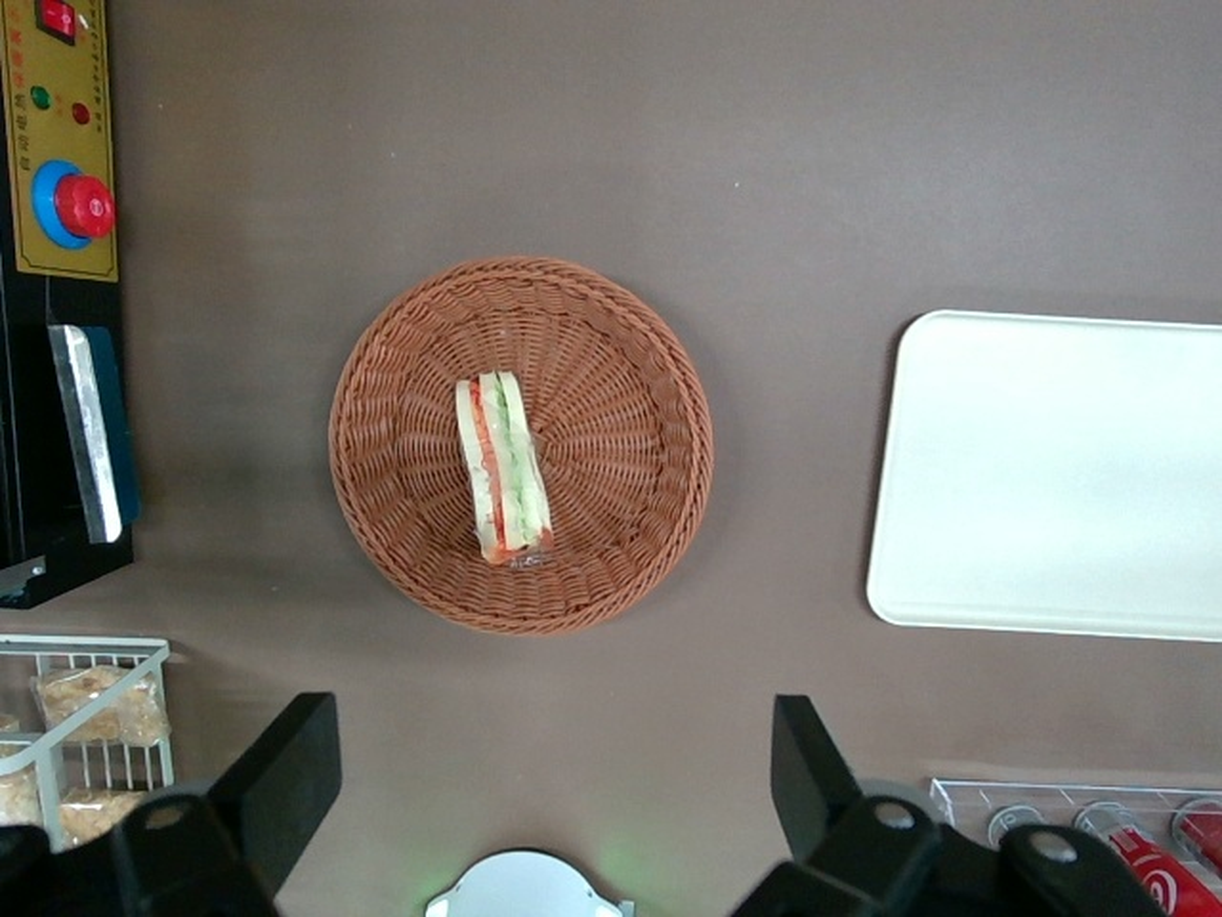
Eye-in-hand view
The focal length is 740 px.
(1) Write the position of the triangular white-bread sandwich relative to the camera as x, y, z, in inches, using the axes x right, y down, z forward.
Solution: -3.4, -0.6, 21.4
